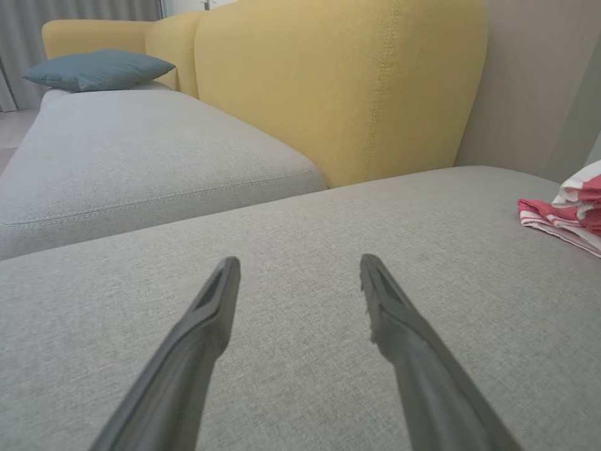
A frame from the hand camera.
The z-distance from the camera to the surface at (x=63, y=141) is 0.586 metres.
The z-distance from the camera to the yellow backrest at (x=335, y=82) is 0.595 metres.
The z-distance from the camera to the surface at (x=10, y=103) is 2.609 metres.
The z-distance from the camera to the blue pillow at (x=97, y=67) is 1.267 metres.
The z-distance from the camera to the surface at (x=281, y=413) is 0.142 metres.
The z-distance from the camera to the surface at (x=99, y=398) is 0.143 metres.
